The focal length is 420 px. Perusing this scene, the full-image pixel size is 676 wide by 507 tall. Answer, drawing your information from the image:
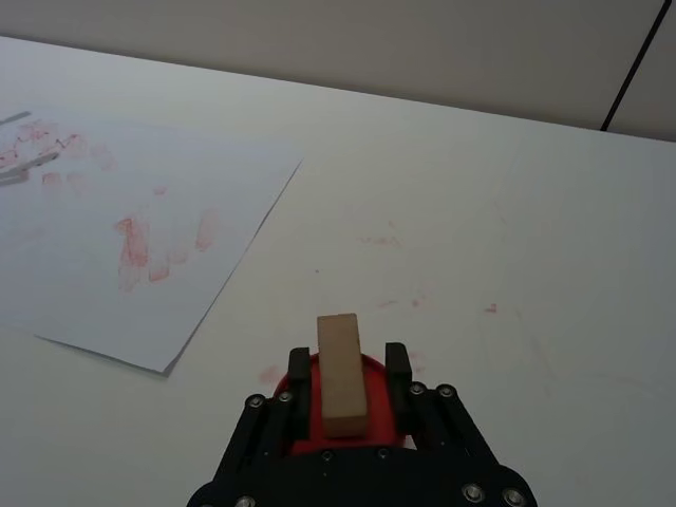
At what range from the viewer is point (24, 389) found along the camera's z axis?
0.220 meters

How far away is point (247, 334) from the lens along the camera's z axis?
0.240 meters

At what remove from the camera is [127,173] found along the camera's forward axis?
0.329 metres

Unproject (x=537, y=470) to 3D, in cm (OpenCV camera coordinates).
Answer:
(9.2, 10.1, 19.1)

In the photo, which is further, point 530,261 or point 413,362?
point 530,261

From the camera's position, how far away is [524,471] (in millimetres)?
190

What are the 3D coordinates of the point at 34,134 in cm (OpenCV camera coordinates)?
(-27.0, -10.5, 36.2)

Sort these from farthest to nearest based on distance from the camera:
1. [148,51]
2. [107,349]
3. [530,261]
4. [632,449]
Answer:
[148,51] > [530,261] > [107,349] > [632,449]

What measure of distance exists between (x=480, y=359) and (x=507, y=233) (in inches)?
3.92

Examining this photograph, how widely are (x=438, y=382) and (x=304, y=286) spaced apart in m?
0.098

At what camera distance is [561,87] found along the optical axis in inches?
13.85

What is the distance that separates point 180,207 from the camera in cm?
30.6

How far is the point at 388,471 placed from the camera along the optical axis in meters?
0.104

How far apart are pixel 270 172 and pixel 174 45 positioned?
0.222 m

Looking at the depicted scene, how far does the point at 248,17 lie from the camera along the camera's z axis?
1.279 ft

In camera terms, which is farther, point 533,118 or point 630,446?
point 533,118

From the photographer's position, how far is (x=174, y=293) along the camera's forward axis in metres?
0.259

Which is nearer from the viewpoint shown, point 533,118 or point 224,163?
point 224,163

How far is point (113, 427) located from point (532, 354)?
0.224 m

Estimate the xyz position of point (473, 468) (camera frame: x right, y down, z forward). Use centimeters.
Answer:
(3.4, 5.4, 10.4)

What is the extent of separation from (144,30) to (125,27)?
2.4 centimetres

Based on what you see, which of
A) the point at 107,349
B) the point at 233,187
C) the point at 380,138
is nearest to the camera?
the point at 107,349

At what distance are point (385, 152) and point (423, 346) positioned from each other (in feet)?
0.574
